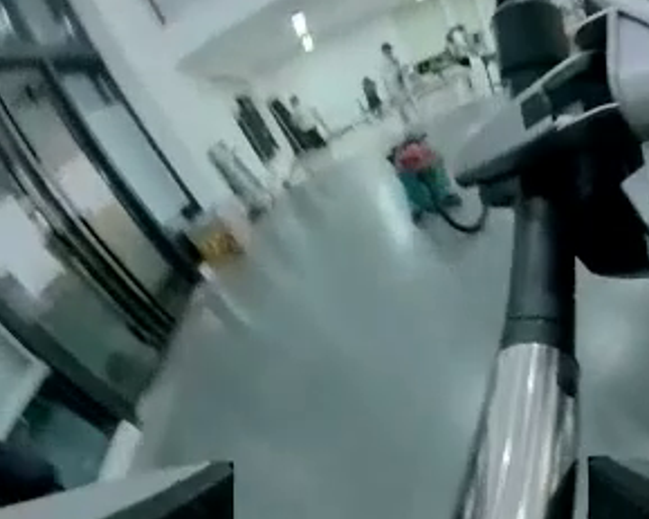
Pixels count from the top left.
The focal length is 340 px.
> Estimate the real-world distance between the spot at pixel (153, 108) and the spot at pixel (189, 434). Round it.
3.4m
> how far between the spot at pixel (124, 192) and the spot at pixel (106, 308)
Round it.
1.2m
> The spot at pixel (153, 108) farther than the spot at pixel (124, 192) by? Round it.
0.6m
> is the spot at pixel (270, 259) further away than 6m from cam
no
